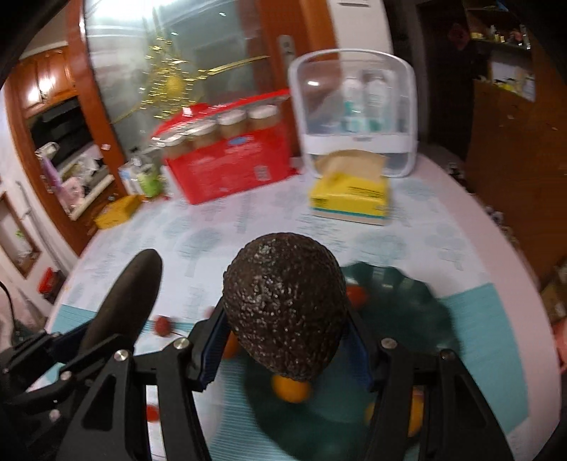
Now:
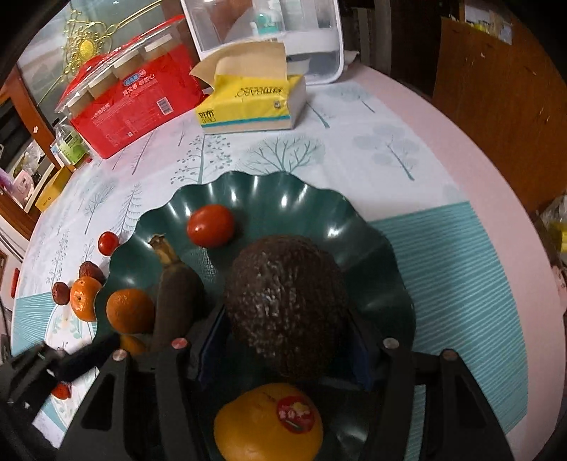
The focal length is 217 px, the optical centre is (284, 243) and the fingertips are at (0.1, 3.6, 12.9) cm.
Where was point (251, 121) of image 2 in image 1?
[355, 215]
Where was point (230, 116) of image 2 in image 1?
[339, 207]
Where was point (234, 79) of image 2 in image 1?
[344, 176]
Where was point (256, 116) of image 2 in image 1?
[360, 212]
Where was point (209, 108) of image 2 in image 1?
[325, 197]
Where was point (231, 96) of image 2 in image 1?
[343, 191]
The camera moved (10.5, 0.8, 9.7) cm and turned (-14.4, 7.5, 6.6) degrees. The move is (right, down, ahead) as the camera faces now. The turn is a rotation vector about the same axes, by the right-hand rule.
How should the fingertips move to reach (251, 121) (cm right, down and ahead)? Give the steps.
Match in image 1: (355, 215)
Lens distortion: too large to triangulate
Depth by eye: about 23.8 cm
Right of the camera: about -4.1 cm
Down from the camera: about -15.3 cm
Offset = (right, down, depth) - fingertips = (-4.1, -15.3, 23.8) - (0.1, 3.6, 12.9) = (-4.2, -18.9, 10.9) cm
Would closing now pinch that exact spot? no
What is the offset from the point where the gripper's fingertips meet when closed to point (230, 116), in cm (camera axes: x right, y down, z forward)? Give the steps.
Match in image 1: (339, 207)
Lens distortion: too large to triangulate
Depth by eye: about 23.7 cm
Right of the camera: about -7.0 cm
Down from the camera: about -16.3 cm
Offset = (right, down, depth) - fingertips = (-7.0, -16.3, 23.7) - (0.1, 3.6, 12.9) = (-7.1, -19.9, 10.8) cm
Would closing now pinch that exact spot? no
